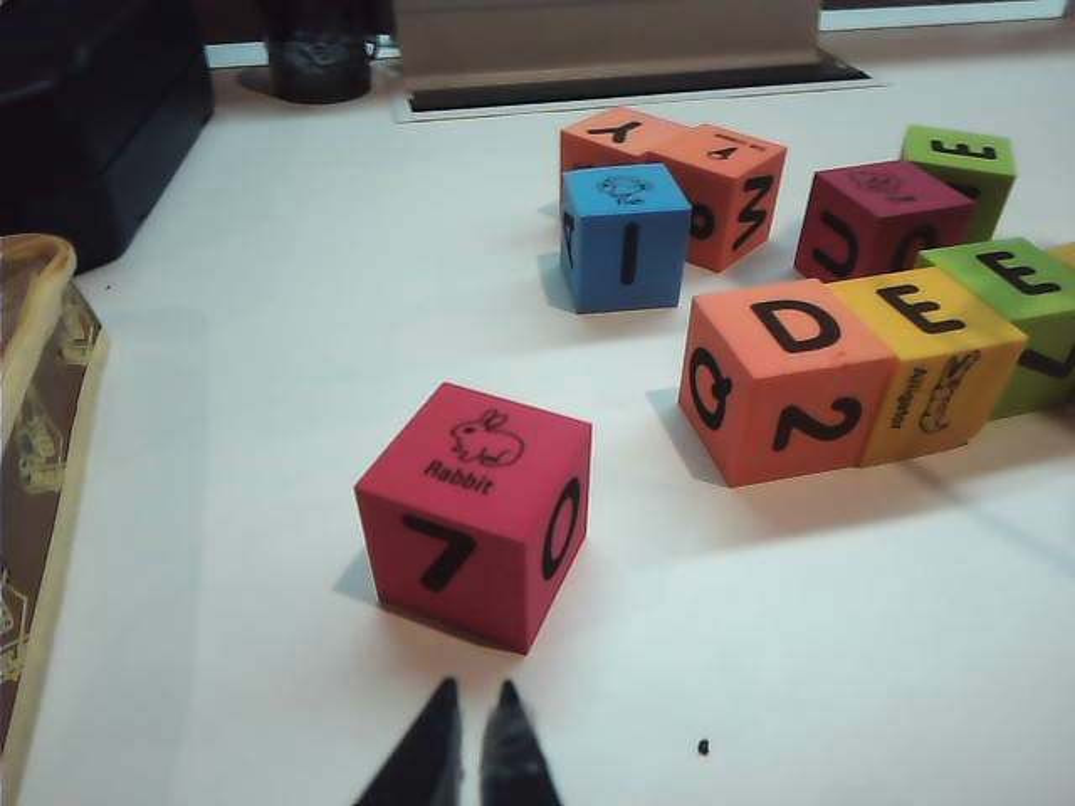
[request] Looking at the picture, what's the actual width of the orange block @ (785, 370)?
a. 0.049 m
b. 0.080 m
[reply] b. 0.080 m
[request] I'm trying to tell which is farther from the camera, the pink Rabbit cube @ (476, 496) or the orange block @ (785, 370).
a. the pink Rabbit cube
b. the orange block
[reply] b. the orange block
